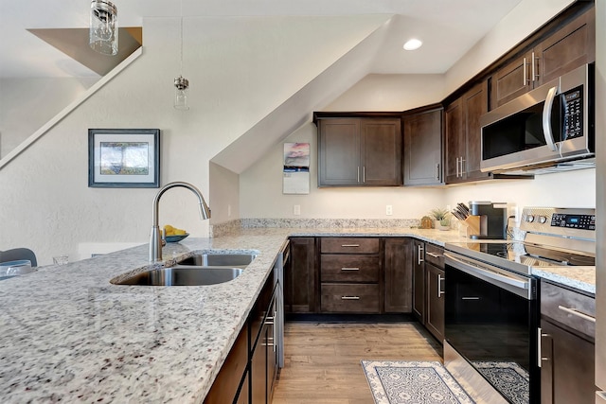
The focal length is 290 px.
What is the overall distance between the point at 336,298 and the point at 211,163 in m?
1.70

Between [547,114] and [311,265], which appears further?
[311,265]

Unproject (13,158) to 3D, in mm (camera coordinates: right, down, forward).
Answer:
(-2302, -347, 2340)

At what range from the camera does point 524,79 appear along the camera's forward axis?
1.77 m

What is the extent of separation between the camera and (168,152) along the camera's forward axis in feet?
7.88

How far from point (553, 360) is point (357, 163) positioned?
2.23 meters

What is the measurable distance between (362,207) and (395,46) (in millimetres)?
1673

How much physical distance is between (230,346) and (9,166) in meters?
2.84

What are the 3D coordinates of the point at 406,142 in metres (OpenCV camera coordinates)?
(1.08, -0.62, 3.07)

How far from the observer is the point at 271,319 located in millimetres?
1471

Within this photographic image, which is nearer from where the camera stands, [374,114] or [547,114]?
[547,114]

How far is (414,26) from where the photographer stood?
7.97 feet

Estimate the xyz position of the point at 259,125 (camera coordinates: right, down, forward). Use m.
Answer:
(-0.36, -0.64, 2.47)

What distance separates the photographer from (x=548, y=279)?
1244 millimetres

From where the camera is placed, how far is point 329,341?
246 cm

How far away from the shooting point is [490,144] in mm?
2021

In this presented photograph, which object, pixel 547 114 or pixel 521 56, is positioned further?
pixel 521 56

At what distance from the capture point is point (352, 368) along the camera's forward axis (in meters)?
2.06

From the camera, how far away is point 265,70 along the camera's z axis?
7.89ft

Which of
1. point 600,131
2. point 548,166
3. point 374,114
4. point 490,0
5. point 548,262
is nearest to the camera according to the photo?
point 600,131

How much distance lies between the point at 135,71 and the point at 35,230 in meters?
1.53

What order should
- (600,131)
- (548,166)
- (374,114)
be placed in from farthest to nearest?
(374,114) → (548,166) → (600,131)

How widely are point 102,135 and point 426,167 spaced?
292 centimetres
